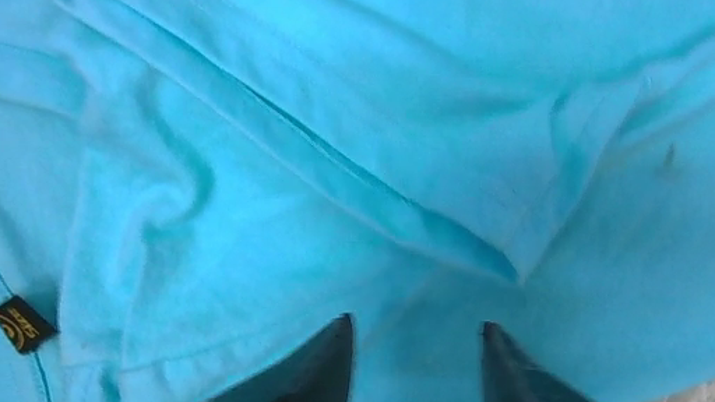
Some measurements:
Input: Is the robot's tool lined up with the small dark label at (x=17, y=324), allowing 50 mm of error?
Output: No
